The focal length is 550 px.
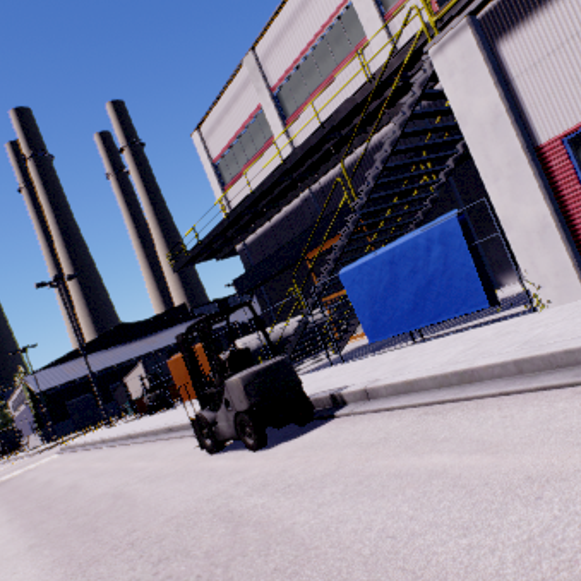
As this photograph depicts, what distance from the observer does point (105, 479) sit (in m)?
12.9

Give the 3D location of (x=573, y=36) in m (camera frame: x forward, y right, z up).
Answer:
(7.52, 4.12, 3.68)

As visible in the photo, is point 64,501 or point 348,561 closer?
point 348,561

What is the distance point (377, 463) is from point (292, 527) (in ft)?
3.61

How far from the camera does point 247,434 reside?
8488 millimetres

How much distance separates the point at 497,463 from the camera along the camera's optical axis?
12.8ft

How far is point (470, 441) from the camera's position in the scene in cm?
466

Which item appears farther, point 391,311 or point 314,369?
point 314,369

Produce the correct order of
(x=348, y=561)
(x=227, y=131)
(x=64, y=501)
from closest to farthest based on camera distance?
(x=348, y=561), (x=64, y=501), (x=227, y=131)

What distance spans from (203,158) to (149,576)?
31.6m

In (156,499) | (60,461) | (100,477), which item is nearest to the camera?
(156,499)

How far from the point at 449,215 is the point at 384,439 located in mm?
5615

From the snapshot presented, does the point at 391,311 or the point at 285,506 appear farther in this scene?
the point at 391,311

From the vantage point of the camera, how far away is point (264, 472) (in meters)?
6.83

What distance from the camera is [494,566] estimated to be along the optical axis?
2.67 metres

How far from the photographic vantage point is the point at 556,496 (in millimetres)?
3070

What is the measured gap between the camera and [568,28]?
7547 millimetres

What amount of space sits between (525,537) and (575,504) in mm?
359

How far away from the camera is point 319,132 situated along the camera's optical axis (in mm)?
19983

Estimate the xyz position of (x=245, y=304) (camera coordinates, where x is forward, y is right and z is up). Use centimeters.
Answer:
(917, -68, -21)

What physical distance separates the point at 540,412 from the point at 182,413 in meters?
16.9

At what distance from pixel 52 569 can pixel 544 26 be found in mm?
9694

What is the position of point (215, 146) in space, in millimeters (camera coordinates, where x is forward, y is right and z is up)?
(33082, -4308, 8638)
